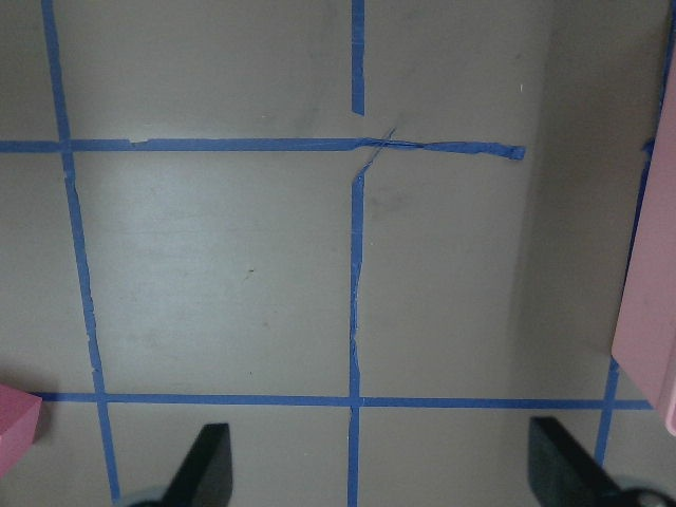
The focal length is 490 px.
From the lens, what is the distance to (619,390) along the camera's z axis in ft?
1.467

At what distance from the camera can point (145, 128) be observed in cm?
40.3

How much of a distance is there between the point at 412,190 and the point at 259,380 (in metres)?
0.223

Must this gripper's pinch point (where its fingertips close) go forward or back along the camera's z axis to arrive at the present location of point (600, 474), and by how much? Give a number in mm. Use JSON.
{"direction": "back", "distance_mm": 48}

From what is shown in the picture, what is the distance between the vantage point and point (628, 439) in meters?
0.459

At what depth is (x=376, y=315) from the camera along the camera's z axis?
437 mm

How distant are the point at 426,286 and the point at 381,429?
0.146 meters

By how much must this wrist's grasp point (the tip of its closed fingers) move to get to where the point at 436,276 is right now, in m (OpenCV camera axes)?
(0.072, -0.040, 0.266)

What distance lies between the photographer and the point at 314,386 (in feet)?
1.495

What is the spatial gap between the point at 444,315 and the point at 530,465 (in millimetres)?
292

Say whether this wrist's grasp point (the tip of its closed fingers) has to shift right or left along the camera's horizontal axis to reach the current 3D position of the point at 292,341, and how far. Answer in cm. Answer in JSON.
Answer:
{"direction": "left", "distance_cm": 5.5}

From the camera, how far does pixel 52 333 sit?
451mm

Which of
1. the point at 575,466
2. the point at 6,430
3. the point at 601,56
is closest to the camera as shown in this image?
the point at 575,466

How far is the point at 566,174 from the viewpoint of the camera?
40.1cm

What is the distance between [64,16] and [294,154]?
8.20 inches

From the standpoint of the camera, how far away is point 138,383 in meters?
0.461

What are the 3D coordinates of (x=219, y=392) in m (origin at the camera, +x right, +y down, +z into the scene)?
(-0.113, 0.129, 0.460)

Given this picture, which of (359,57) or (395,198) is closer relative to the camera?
(359,57)

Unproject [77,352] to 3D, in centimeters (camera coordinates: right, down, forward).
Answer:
(-24.3, 9.0, 45.5)

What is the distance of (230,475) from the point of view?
14.6 cm

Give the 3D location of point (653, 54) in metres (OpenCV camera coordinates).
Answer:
(0.243, -0.155, 0.377)

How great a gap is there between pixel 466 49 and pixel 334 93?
108 mm

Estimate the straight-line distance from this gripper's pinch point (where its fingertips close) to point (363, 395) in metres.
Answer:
0.305

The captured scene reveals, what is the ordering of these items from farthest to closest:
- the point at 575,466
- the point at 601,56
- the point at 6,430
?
the point at 6,430 > the point at 601,56 > the point at 575,466

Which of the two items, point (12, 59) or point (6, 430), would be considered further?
point (6, 430)

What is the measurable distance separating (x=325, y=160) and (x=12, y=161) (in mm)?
266
